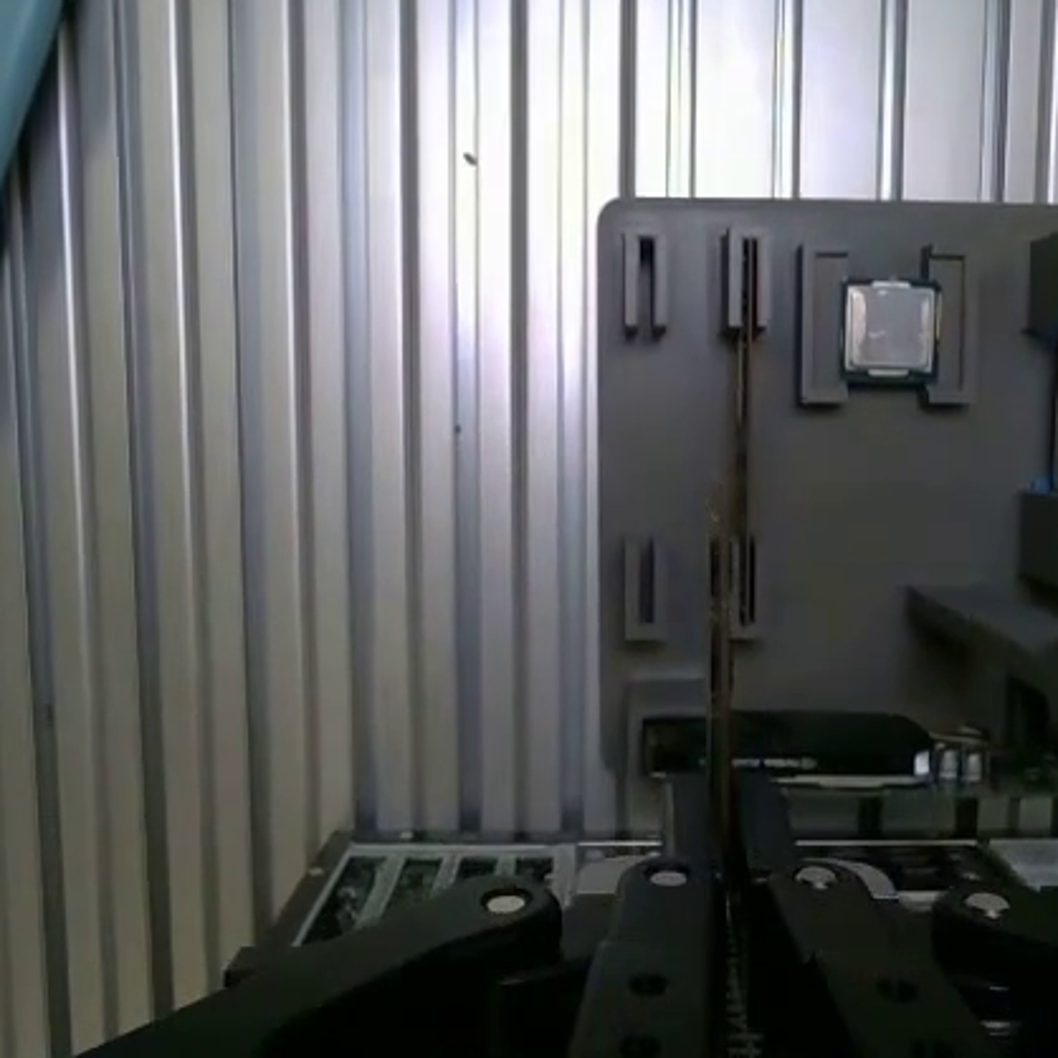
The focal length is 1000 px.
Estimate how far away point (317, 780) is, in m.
0.380
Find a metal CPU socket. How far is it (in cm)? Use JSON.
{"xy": [889, 317], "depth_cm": 35.6}
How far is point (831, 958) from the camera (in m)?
0.091
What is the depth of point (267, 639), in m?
0.373
